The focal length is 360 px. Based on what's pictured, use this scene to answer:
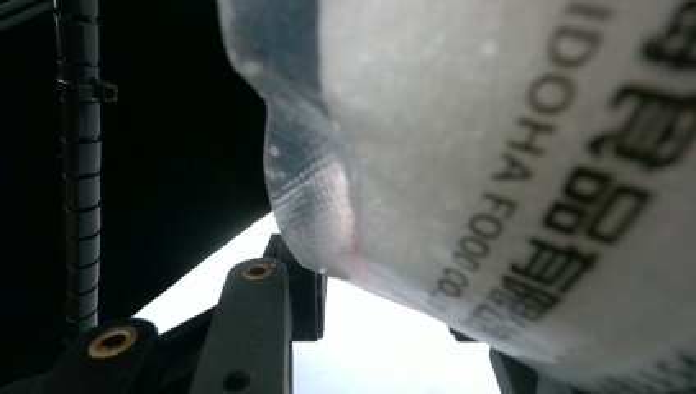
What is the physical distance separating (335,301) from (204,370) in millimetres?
264

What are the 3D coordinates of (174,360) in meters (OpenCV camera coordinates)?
(-0.033, 0.031, 0.067)

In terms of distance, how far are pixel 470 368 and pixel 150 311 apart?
343 millimetres

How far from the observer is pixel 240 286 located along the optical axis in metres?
0.074

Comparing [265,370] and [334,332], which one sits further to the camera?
[334,332]

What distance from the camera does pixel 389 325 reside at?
10.77 inches

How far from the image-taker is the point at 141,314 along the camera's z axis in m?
0.396

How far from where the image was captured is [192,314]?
14.41 inches

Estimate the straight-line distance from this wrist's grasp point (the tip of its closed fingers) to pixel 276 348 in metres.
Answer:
0.060

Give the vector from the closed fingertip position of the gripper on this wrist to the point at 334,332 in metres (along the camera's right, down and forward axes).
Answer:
(-0.020, 0.103, 0.176)

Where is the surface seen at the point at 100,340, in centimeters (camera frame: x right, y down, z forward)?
(-4.3, 2.5, 6.1)

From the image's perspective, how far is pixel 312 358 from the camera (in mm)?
277

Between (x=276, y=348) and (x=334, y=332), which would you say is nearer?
(x=276, y=348)

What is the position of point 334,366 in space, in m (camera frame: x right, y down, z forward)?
(-0.010, 0.127, 0.266)

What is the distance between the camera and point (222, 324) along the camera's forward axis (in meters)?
0.065

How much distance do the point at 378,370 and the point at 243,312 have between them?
0.214m

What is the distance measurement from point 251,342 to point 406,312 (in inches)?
9.20

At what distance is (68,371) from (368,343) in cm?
23.7

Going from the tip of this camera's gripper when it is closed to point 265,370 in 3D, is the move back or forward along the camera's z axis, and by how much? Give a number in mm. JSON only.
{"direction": "back", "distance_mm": 57}

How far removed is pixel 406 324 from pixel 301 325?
0.201m

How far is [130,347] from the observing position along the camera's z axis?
0.060m

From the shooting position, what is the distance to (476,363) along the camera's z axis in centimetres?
23.0

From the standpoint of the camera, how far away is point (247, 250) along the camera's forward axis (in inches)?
16.18
